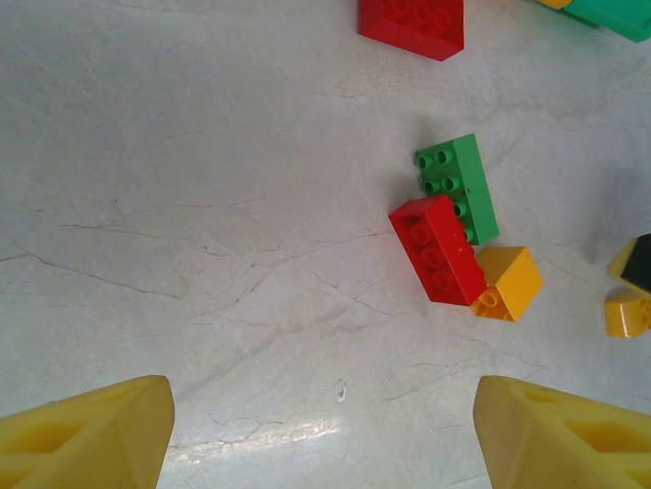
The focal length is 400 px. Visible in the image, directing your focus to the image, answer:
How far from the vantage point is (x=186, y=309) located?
184 mm

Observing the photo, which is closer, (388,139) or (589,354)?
(388,139)

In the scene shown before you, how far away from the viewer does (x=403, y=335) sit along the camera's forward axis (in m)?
0.247

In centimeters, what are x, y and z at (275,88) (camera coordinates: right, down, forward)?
(-2.6, -8.0, 20.8)

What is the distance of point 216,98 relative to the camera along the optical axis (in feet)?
0.632

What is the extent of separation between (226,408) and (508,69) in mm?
302

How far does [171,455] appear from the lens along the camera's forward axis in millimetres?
179

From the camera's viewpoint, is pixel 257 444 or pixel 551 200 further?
pixel 551 200

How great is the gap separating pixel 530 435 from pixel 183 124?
0.177 m

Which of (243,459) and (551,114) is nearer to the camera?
(243,459)

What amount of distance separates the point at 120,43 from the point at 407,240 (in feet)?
0.581

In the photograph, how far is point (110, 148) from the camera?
169 mm

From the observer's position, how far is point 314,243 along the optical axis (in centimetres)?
21.8

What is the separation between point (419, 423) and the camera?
252 mm

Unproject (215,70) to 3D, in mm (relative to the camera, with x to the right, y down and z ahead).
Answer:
(-53, -84, 193)

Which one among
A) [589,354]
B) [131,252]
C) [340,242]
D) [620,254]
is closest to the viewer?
[131,252]

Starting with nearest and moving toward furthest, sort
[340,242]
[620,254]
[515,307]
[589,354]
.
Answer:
[340,242]
[515,307]
[620,254]
[589,354]

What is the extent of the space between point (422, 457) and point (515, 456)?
202 millimetres

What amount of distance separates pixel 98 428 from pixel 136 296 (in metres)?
0.118

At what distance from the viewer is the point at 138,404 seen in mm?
77

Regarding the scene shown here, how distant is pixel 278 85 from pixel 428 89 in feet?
0.350

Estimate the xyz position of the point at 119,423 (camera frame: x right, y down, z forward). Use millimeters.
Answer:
(-36, 32, 70)

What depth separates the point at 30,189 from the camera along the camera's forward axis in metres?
0.155
